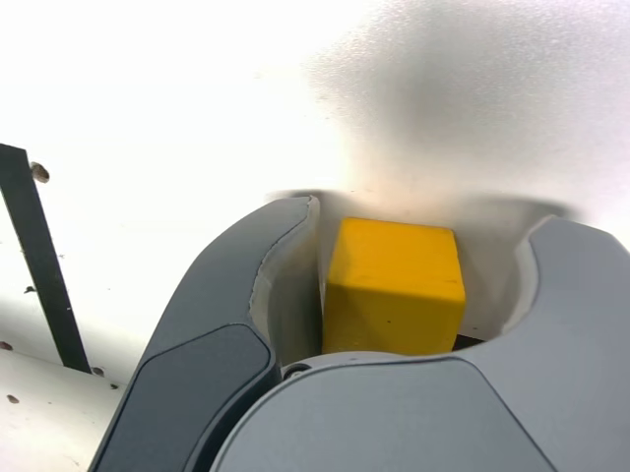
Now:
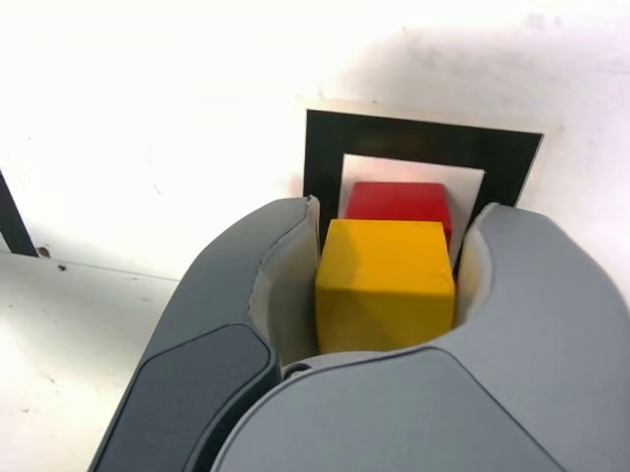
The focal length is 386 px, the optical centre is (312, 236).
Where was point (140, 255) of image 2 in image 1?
hidden
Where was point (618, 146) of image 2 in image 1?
out of view
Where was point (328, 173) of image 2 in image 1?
hidden
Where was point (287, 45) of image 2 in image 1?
hidden
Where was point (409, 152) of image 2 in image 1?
hidden
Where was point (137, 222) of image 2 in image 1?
hidden
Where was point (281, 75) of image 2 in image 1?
hidden
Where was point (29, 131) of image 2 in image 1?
[110, 284]
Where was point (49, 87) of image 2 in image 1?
[142, 257]
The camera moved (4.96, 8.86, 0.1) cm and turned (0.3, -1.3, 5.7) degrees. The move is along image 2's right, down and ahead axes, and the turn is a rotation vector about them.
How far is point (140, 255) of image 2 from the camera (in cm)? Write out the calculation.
In image 1: hidden, so can't triangulate
Estimated depth ≈ 22.7 cm
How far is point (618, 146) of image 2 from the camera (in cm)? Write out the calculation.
In image 1: out of view, so can't triangulate
Estimated depth ≈ 15.1 cm
